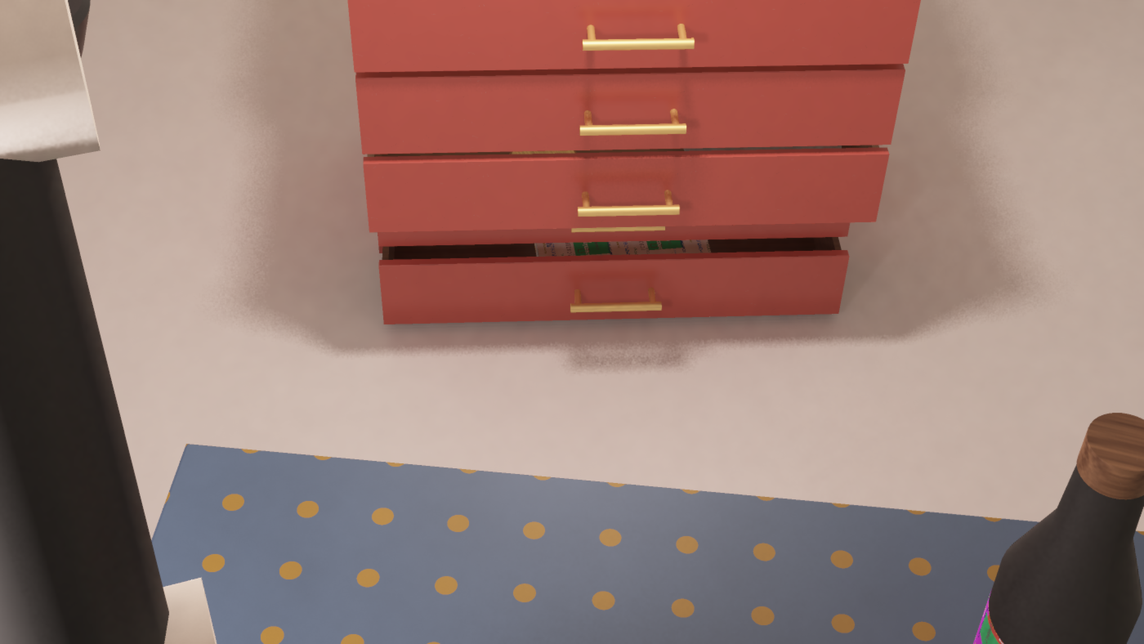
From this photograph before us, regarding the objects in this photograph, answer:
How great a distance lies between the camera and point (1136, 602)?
2.218ft

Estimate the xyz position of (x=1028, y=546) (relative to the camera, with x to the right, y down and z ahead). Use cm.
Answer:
(19.1, 9.4, 68.0)

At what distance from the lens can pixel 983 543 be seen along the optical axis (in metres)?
0.881

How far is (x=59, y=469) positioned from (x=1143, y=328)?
1.825 m

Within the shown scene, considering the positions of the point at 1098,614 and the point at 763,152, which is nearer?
the point at 1098,614

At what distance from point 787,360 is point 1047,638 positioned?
137.7 cm

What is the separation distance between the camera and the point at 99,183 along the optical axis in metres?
2.268

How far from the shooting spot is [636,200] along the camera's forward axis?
1.840 m

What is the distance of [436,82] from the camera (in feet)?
5.619

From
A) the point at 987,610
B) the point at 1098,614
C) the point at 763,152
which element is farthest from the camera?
the point at 763,152

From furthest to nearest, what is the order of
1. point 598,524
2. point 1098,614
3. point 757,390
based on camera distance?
1. point 757,390
2. point 598,524
3. point 1098,614

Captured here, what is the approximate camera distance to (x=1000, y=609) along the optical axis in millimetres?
694

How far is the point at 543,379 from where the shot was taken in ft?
6.613

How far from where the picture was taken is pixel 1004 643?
698 millimetres

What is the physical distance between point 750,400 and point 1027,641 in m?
1.313

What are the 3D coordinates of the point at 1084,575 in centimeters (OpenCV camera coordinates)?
(20.8, 10.3, 65.8)

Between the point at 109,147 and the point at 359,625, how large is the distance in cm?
164.0

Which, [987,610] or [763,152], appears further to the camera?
[763,152]

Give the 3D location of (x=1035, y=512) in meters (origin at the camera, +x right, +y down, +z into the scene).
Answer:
(0.537, 0.221, 1.879)

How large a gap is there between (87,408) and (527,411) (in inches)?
57.67

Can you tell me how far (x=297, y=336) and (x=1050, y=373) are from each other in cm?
95.1

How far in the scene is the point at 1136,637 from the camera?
0.840 meters
